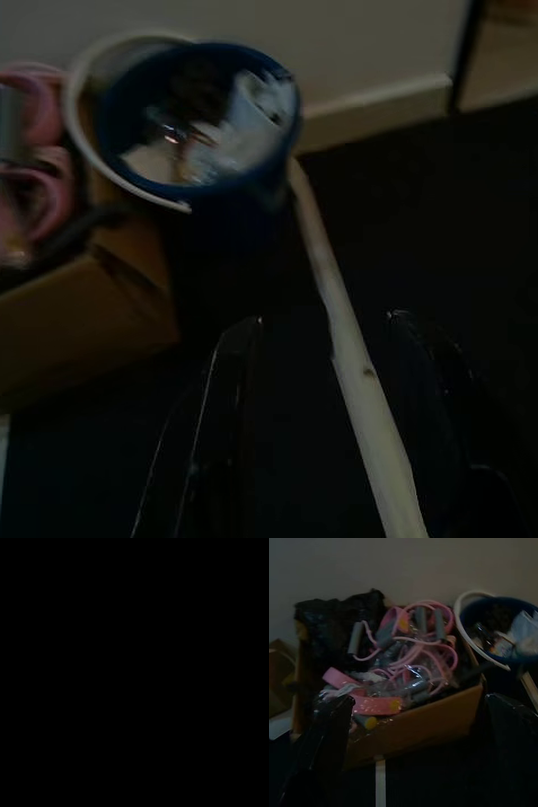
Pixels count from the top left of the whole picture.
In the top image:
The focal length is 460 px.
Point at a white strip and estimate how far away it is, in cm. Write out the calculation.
Location: (353, 384)
Endpoints: (332, 357), (366, 347)
Size in pixels = sqrt((366 - 332)**2 + (357 - 347)**2) = 35 px
True size ~ 6.1 cm
Distance from the camera = focal length * true size / size in pixels = 460 * 6.1 / 35 = 80.2 cm
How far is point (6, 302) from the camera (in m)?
0.53
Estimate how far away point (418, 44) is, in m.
0.86
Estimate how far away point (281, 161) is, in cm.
65.2
